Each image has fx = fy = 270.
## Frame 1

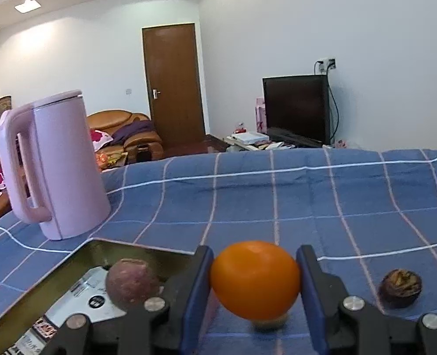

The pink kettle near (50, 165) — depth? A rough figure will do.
0.34m
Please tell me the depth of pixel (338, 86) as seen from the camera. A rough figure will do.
1.51m
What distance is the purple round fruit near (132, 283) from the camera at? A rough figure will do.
0.20m
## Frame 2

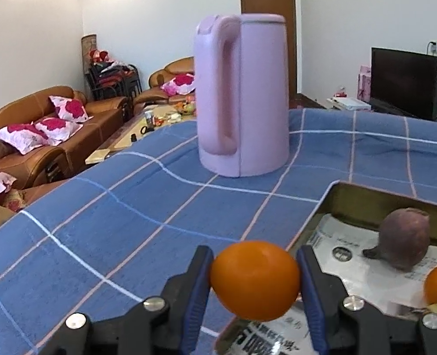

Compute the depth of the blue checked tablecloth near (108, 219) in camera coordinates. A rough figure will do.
0.27m
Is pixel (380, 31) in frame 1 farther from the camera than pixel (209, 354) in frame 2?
Yes
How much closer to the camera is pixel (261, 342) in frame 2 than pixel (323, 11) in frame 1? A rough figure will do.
1.28m
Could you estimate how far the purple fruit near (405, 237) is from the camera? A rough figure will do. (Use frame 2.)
0.16m
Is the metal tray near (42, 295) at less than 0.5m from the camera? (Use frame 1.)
Yes
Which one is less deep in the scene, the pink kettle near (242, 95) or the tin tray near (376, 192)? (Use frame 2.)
The tin tray
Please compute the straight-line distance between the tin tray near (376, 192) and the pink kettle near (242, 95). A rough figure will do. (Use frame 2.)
0.19m
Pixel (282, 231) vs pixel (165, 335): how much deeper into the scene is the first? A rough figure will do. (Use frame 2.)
0.18m
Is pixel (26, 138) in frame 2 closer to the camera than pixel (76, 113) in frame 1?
No
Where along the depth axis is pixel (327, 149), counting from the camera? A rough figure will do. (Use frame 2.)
0.40m
